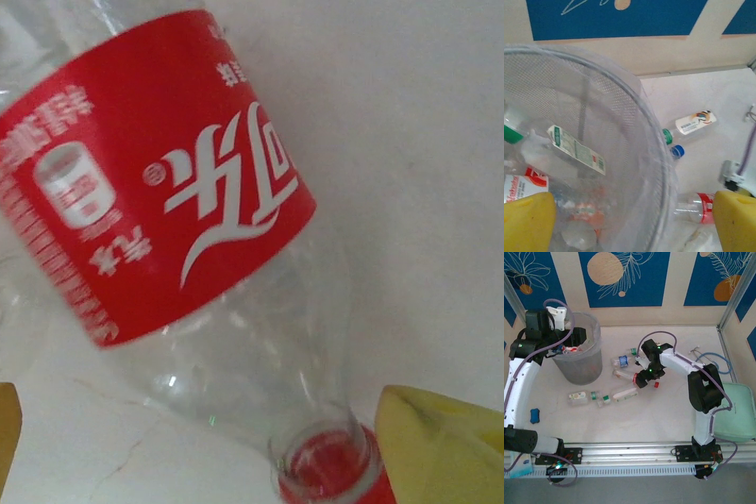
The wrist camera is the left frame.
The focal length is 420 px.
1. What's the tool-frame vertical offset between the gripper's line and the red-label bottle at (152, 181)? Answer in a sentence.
That's 52mm up, gripper frame.
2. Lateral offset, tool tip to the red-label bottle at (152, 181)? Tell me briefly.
Maybe 8mm to the left.
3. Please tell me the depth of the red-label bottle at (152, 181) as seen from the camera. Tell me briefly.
About 70mm from the camera.
